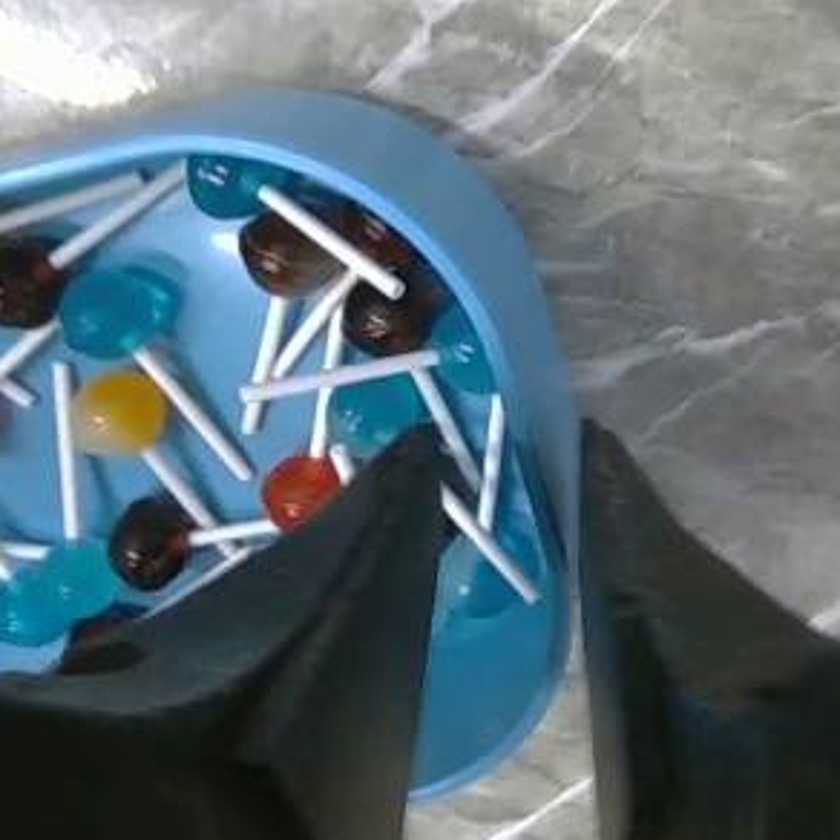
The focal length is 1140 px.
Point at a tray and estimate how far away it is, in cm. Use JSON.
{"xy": [530, 306], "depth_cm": 16.8}
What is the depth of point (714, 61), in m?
0.16
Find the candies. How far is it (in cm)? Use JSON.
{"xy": [122, 320], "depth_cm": 17.6}
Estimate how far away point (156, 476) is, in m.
0.19
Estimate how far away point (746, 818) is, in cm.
4.6
